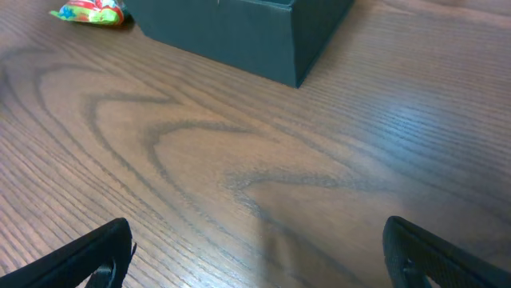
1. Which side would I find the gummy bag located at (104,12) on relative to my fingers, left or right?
Left.
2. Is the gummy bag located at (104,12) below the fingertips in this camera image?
No.
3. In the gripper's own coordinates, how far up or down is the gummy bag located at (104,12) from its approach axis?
Up 8.6 centimeters.
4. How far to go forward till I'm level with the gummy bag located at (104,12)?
Approx. 28.5 centimeters.
